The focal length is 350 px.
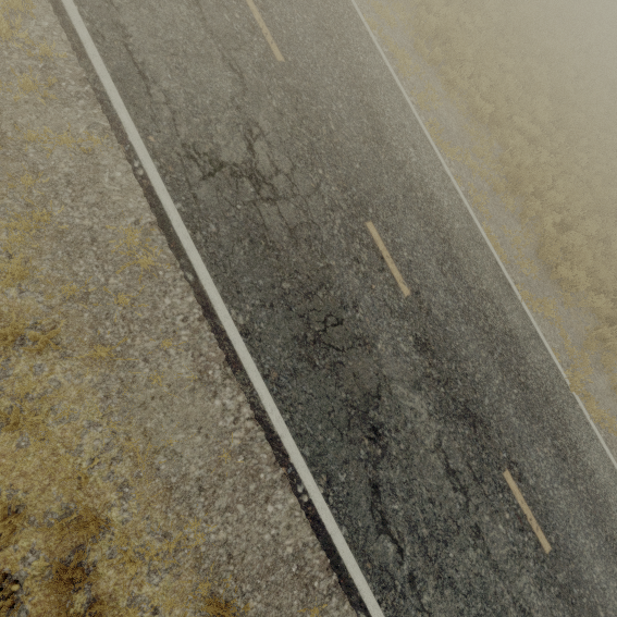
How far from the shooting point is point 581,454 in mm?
7975

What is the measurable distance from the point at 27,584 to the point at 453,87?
1454cm

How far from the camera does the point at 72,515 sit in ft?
14.0

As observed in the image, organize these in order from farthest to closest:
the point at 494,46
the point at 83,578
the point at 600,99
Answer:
the point at 600,99 > the point at 494,46 > the point at 83,578

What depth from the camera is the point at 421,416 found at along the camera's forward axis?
254 inches

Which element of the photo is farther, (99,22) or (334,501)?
(99,22)

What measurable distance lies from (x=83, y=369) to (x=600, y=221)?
52.5 ft

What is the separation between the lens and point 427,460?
20.4 feet

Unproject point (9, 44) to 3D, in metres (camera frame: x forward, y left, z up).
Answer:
(5.88, 4.74, 4.20)

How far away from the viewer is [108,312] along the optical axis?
5203mm

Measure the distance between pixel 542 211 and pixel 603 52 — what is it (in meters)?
15.3

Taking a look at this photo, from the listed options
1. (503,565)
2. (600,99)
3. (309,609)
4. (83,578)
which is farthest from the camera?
(600,99)

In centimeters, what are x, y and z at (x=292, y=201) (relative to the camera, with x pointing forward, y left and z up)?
(681, 30, 205)

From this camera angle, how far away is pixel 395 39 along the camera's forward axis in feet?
34.7

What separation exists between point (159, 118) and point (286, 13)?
185 inches

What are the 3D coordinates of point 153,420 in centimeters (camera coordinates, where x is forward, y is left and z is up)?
(499, 217, -159)

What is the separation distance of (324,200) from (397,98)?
461 centimetres

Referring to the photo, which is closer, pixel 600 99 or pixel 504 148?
pixel 504 148

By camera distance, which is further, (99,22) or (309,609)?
(99,22)

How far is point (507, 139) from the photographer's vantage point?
1135 centimetres

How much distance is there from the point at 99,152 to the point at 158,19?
10.5 ft

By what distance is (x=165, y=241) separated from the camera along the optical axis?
582cm

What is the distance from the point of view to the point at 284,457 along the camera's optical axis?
17.7 feet
